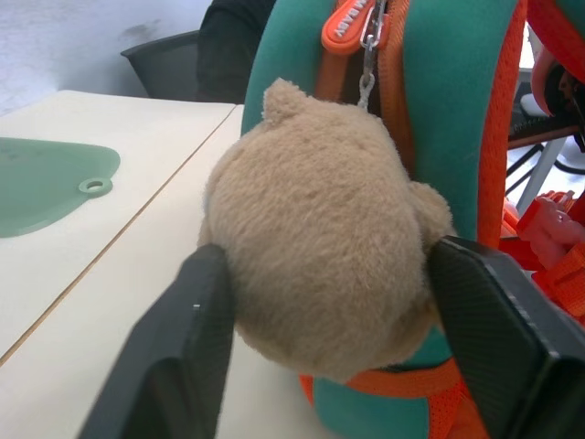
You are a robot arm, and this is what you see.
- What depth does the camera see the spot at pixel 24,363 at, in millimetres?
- Approx. 245 mm
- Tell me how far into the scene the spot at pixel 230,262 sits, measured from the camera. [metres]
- Approx. 0.09 m
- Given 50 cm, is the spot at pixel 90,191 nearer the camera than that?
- Yes
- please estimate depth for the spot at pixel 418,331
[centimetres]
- Approx. 9 cm
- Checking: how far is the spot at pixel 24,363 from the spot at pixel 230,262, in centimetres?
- Approx. 25 cm
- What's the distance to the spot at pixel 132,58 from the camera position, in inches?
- Approx. 27 in
